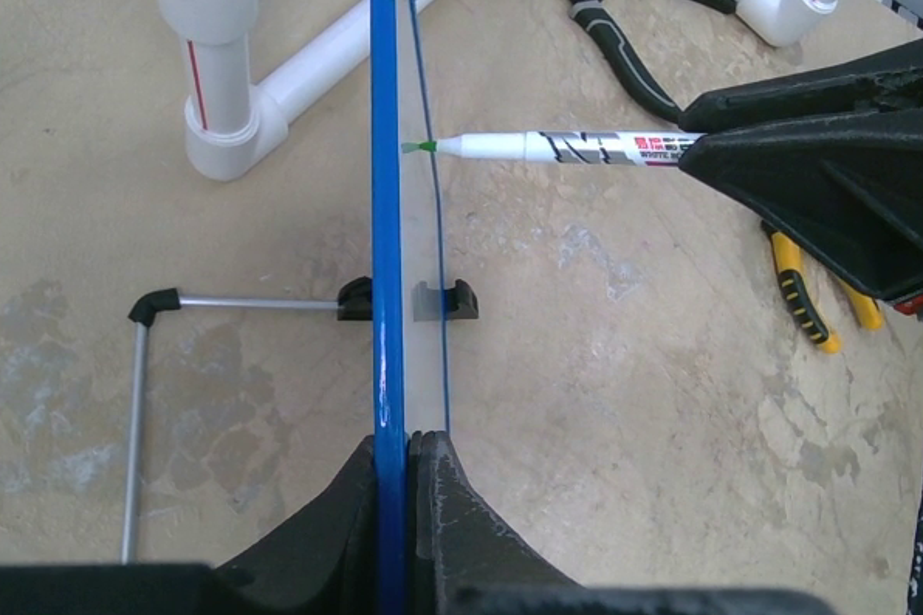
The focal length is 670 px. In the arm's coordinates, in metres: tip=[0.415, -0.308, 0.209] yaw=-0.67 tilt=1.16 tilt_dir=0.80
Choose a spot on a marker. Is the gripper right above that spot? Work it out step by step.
Marker: at (620, 149)
Going straight down, the gripper lands at: (409, 443)
Offset right in the picture ≈ 0.057 m
Offset up in the picture ≈ 0.084 m
Picture right, in the arm's axes = (cos(yaw), sin(yaw)) = (cos(-0.67), sin(-0.67)) = (0.784, -0.621)
Picture up, in the arm's axes = (-sin(yaw), cos(yaw)) = (0.621, 0.784)
Move = offset right × picture right + offset up × picture up = 0.057 × (0.784, -0.621) + 0.084 × (0.621, 0.784) = (0.097, 0.030) m
Goal = tip + move = (0.415, -0.308) + (0.097, 0.030) = (0.512, -0.278) m
Distance to move = √(0.097² + 0.030²) = 0.102 m
Lined up (within 0.02 m)? 0.102 ≥ 0.02, so no
